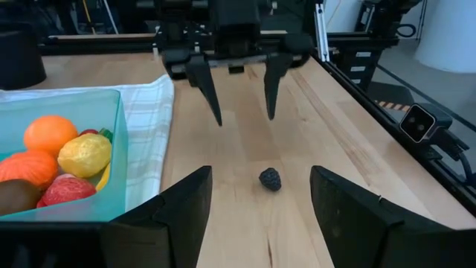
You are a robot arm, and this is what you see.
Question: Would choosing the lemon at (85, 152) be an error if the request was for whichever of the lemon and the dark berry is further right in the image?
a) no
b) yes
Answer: b) yes

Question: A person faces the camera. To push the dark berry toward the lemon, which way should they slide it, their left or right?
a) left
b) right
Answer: b) right

